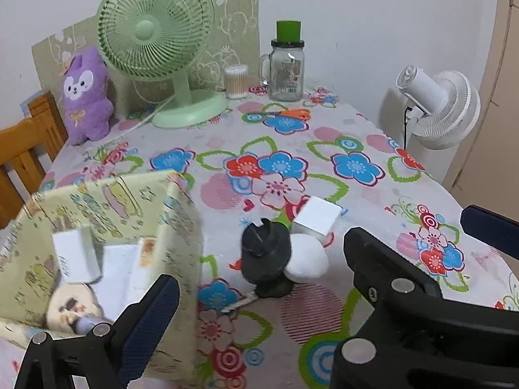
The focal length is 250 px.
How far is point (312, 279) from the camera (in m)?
0.222
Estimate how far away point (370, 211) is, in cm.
30.2
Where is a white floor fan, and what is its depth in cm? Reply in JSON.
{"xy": [443, 104], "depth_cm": 59.9}
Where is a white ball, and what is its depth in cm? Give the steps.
Position in the image: (307, 260)
Opposite edges: (290, 256), (329, 264)
Span in pixels = sqrt((329 - 290)^2 + (264 - 256)^2) = 40 px
Physical span ≈ 3.8 cm
Depth = focal length * physical span / span in pixels = 250 * 3.8 / 40 = 23.8 cm
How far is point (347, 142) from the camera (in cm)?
41.6
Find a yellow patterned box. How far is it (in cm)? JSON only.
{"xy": [179, 248], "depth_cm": 17.6}
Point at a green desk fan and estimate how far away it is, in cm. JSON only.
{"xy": [155, 30], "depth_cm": 28.4}
